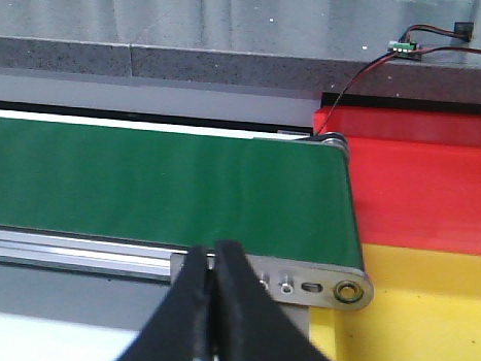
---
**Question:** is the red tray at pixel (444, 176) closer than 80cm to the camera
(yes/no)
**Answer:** Yes.

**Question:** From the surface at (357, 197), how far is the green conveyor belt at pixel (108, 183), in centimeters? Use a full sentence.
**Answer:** In the real scene, the surface at (357, 197) and the green conveyor belt at pixel (108, 183) are separated by 23.4cm, point to point.

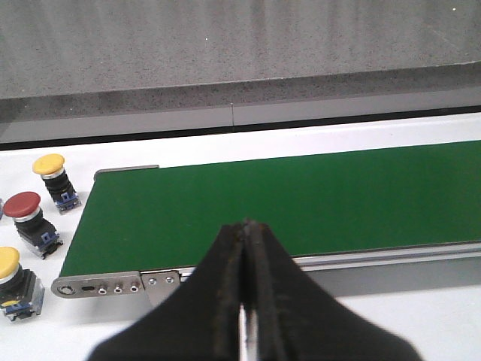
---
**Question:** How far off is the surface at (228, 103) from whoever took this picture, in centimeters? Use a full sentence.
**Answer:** Judging by eye, the surface at (228, 103) is 59.4cm from the camera.

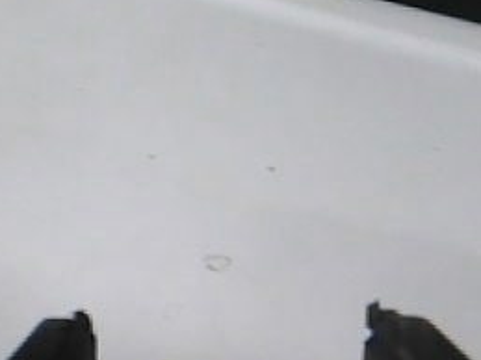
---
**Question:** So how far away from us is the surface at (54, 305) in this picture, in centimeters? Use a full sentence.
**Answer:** The z-distance from the camera to the surface at (54, 305) is 31.3cm.

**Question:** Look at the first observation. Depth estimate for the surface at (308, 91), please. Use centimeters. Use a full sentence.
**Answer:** In camera coordinates, the surface at (308, 91) has a depth of 57.3cm.

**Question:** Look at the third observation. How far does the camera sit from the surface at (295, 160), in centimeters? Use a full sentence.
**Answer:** The distance between the lens and the surface at (295, 160) is 33.3cm.

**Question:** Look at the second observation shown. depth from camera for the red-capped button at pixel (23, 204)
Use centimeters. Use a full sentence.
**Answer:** The z-distance from the camera to the red-capped button at pixel (23, 204) is 40.5cm.

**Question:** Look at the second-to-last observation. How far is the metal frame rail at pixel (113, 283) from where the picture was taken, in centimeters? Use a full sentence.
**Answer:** The metal frame rail at pixel (113, 283) appears at a camera distance of 33.5cm.

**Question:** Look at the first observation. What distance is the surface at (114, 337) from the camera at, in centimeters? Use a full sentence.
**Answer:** The distance between the camera and the surface at (114, 337) comes out to 33.0cm.

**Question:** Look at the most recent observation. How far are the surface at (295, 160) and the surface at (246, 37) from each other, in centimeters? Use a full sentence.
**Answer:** The real-world distance between the surface at (295, 160) and the surface at (246, 37) is approximately 5.2cm.

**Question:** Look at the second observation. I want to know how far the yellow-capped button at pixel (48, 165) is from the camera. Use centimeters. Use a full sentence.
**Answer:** The z-distance from the camera to the yellow-capped button at pixel (48, 165) is 46.1cm.

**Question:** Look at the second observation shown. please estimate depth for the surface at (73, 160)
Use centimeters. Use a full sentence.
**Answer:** The image puts the surface at (73, 160) at a depth of 59.1cm.

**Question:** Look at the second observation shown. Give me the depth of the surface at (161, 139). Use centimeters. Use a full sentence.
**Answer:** The surface at (161, 139) sits 62.4cm from the camera.

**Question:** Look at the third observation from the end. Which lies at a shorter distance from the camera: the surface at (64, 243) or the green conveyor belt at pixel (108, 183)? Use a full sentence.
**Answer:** Of the green conveyor belt at pixel (108, 183) and the surface at (64, 243), the one nearer the lens is the surface at (64, 243).

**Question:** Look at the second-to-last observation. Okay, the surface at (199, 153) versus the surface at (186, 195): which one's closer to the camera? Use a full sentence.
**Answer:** Comparing the surface at (199, 153) with the surface at (186, 195), the nearer to the camera is the surface at (186, 195).

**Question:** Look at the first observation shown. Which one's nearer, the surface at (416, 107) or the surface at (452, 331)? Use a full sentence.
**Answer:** Looking at the surface at (416, 107) and the surface at (452, 331), the camera sits closer to the surface at (452, 331).

